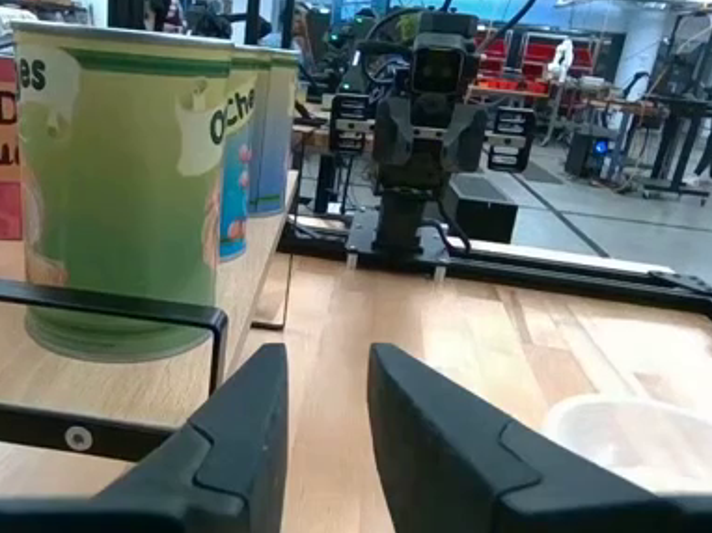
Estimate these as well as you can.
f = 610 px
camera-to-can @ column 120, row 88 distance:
16.5 cm.
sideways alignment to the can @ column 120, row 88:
5.3 cm left.
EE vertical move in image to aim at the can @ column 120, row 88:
Up.
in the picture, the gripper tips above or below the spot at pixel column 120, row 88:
Below.
